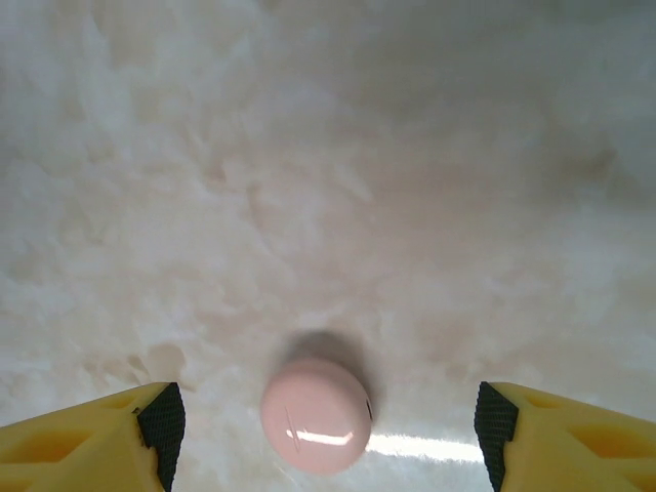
The width of the round pale pink charging case is 5.0 centimetres.
From the look of it, the round pale pink charging case is 16.6 centimetres from the camera.
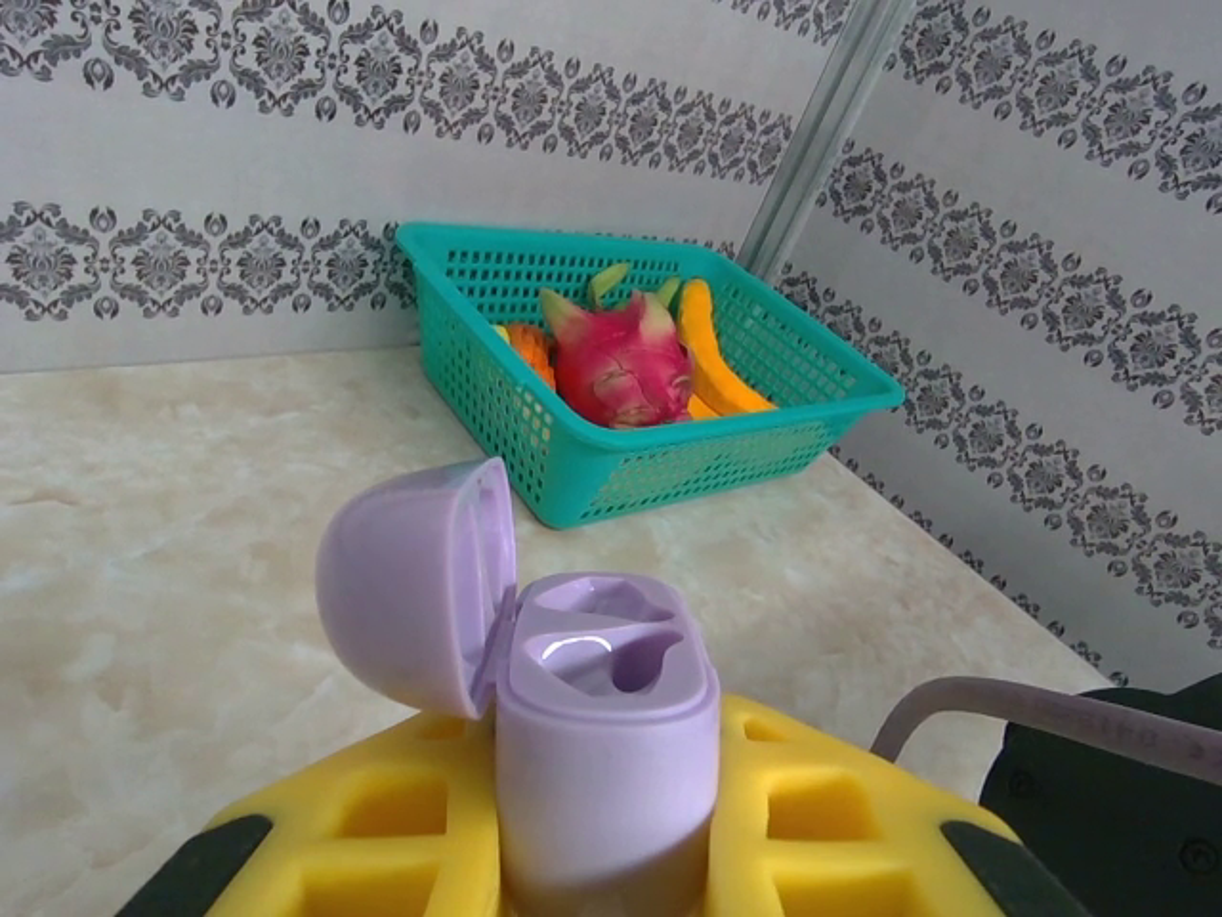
The width of the teal basket is 35.9 centimetres.
From the look of it, the domed lid is 6.4 centimetres from the camera.
